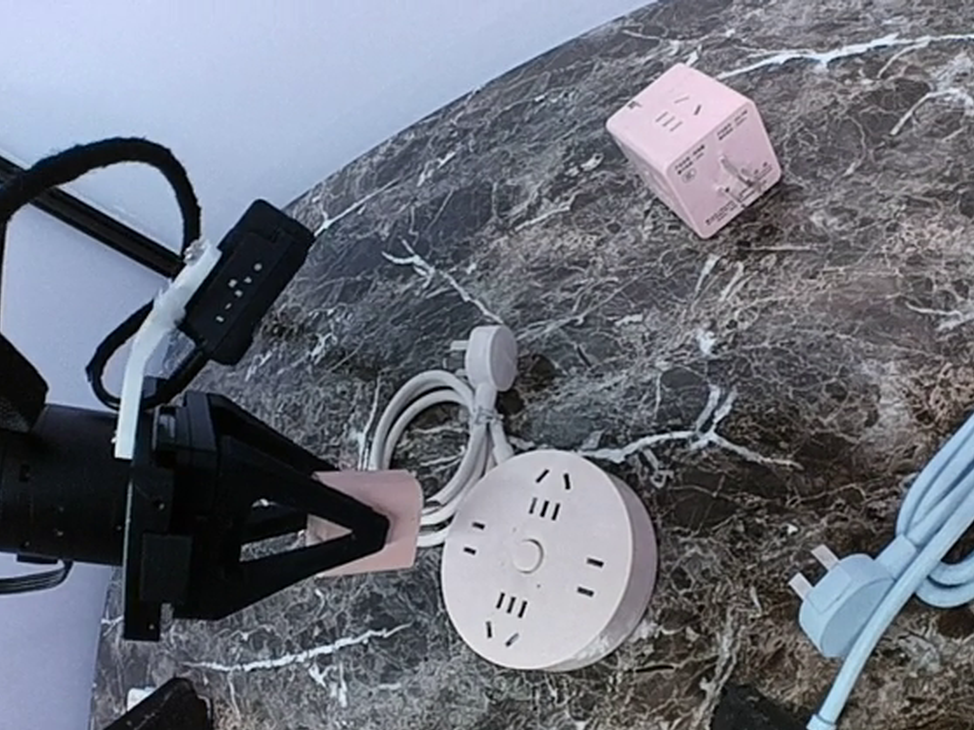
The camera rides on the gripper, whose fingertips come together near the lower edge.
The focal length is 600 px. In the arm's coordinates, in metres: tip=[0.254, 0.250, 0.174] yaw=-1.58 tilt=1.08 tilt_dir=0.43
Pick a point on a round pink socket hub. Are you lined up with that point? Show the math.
Round pink socket hub: pixel (550, 550)
Going straight down, the gripper lands at: (716, 698)
Gap right in the picture ~ -0.059 m
Gap up in the picture ~ 0.069 m
Picture right, in the arm's axes = (cos(yaw), sin(yaw)) = (cos(-1.58), sin(-1.58)) = (-0.009, -1.000)
Picture up, in the arm's axes = (-sin(yaw), cos(yaw)) = (1.000, -0.009)
Move = gap right * picture right + gap up * picture up = -0.059 * (-0.009, -1.000) + 0.069 * (1.000, -0.009) = (0.070, 0.058) m
Goal = tip + move = (0.254, 0.250) + (0.070, 0.058) = (0.324, 0.308) m
Distance to move = sqrt(0.070**2 + 0.058**2) = 0.091 m
Lined up (within 0.02 m)? 0.091 >= 0.02, so no
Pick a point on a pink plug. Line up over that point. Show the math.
Pink plug: pixel (693, 138)
Going straight down, the gripper lands at: (716, 698)
Gap right in the picture ~ 0.055 m, after correcting for the viewing angle (in raw pixels, the point is left of the landing spot)
Gap up in the picture ~ 0.231 m
Picture right, in the arm's axes = (cos(yaw), sin(yaw)) = (cos(-1.58), sin(-1.58)) = (-0.009, -1.000)
Picture up, in the arm's axes = (-sin(yaw), cos(yaw)) = (1.000, -0.009)
Move = gap right * picture right + gap up * picture up = 0.055 * (-0.009, -1.000) + 0.231 * (1.000, -0.009) = (0.231, -0.057) m
Goal = tip + move = (0.254, 0.250) + (0.231, -0.057) = (0.485, 0.193) m
Distance to move = sqrt(0.231**2 + (-0.057)**2) = 0.238 m
Lined up before the move (within 0.02 m)? 0.238 >= 0.02, so no
